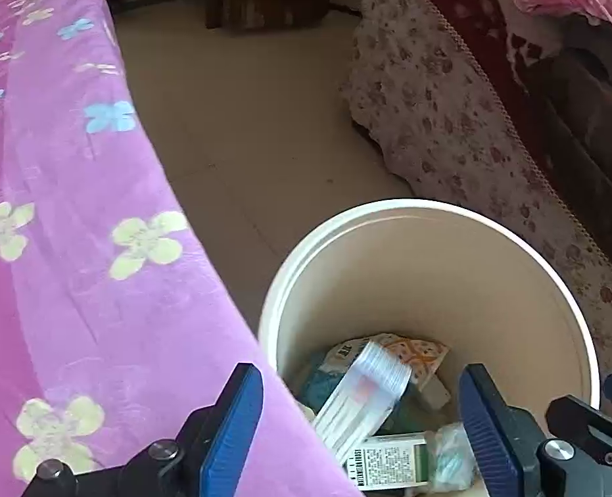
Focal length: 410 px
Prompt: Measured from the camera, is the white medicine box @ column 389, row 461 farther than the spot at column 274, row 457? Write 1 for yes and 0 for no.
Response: 1

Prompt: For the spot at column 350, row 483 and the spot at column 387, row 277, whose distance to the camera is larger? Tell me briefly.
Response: Probably the spot at column 387, row 277.

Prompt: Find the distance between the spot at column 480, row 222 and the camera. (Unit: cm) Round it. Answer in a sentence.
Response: The camera is 32 cm from the spot at column 480, row 222.

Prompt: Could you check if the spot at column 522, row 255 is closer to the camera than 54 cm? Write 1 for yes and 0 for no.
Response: 1

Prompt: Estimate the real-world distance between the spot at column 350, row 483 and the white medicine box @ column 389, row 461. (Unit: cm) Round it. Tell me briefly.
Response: Just about 26 cm.

